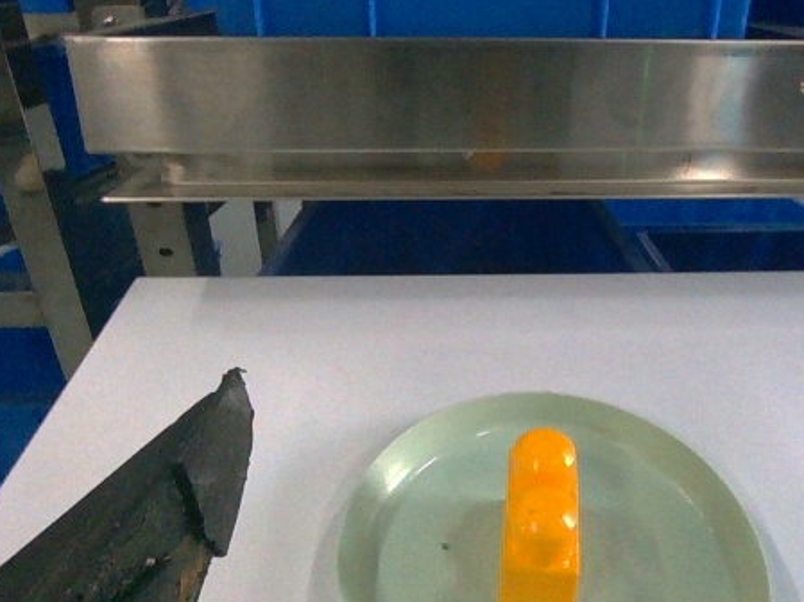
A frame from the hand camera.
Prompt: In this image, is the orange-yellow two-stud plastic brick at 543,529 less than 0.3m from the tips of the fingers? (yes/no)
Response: yes

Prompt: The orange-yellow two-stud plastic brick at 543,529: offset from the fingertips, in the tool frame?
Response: 0.019m right / 0.161m down / 0.110m forward

